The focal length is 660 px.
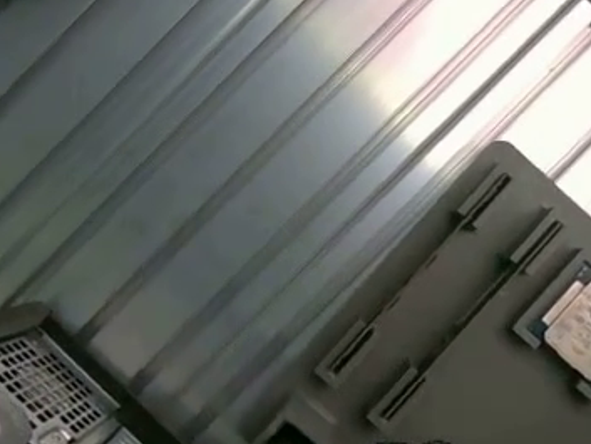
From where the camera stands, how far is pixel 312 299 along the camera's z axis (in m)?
0.365

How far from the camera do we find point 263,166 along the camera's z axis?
1.208ft

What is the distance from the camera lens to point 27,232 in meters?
0.381

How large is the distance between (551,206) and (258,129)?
166 millimetres

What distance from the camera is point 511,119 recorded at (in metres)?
0.356

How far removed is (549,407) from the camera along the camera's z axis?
34.3cm

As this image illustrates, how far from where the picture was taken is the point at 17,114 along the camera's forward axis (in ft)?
1.254

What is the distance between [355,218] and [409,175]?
3.8 cm

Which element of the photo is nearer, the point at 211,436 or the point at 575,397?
the point at 575,397

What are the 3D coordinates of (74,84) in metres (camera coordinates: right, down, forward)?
(-0.119, -0.074, 0.379)

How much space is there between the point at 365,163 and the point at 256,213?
66mm

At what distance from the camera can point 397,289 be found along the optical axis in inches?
13.87

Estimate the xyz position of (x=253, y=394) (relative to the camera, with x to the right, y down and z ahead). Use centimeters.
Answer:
(-2.3, 9.6, 36.6)

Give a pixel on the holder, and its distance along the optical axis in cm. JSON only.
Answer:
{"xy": [491, 381], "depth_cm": 34.7}

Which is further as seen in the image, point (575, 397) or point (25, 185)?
point (25, 185)

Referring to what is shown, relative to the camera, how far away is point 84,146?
0.379 m

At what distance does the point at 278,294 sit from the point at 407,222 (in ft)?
0.267
